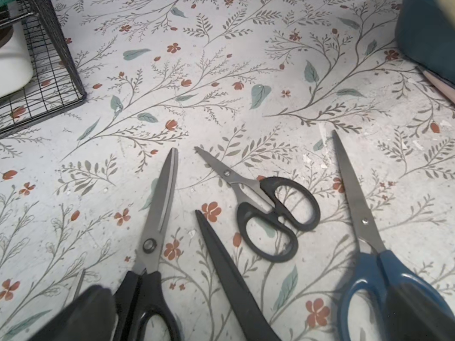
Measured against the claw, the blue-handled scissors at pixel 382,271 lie right.
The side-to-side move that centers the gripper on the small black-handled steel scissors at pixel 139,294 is 0.069 m to the left.
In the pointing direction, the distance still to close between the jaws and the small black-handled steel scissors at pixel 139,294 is 0.059 m.
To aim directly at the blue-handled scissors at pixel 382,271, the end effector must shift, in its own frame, down.
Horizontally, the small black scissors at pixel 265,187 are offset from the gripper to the right.
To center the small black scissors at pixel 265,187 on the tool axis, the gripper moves 0.015 m to the right and 0.050 m down.
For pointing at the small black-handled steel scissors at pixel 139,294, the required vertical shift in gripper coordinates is down.
